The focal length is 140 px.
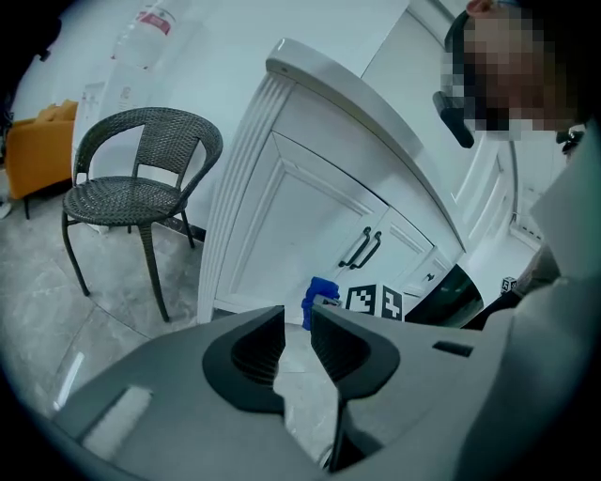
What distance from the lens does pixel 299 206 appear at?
0.268 metres

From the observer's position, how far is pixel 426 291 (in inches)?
21.88

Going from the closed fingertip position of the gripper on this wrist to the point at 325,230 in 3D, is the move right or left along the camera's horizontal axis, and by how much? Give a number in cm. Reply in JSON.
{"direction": "right", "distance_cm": 4.4}

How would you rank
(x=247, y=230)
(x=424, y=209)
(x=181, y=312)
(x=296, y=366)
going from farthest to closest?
(x=296, y=366), (x=181, y=312), (x=424, y=209), (x=247, y=230)

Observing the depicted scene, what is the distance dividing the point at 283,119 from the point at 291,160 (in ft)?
0.223

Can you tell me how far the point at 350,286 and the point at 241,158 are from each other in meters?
0.435

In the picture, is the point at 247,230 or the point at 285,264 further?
the point at 285,264

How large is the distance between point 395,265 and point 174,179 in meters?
0.957

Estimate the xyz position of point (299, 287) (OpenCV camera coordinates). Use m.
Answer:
(-0.006, 0.143, 0.385)

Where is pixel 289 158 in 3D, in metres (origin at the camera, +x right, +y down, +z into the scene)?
(-0.020, -0.134, 0.220)

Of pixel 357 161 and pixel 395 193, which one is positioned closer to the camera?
pixel 357 161

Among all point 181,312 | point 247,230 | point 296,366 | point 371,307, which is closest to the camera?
point 371,307

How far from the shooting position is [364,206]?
11.22 inches

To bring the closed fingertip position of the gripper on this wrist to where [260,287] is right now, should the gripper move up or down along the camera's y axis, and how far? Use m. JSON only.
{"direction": "down", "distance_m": 0.082}

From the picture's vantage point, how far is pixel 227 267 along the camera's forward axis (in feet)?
1.032

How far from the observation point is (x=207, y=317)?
405 millimetres

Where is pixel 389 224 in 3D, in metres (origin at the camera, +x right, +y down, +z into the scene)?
(0.218, -0.033, 0.317)

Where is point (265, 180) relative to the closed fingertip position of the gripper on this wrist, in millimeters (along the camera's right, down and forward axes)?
(-71, -152, 123)

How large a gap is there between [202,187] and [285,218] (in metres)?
0.646

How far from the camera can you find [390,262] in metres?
0.390

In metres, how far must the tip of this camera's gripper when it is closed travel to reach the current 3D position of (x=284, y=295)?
0.312

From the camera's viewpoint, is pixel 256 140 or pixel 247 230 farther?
pixel 247 230

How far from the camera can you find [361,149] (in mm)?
224

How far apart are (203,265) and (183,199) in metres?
0.190

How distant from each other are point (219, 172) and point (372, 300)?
2.602 feet

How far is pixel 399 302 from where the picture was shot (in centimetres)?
19.1

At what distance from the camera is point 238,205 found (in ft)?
0.808
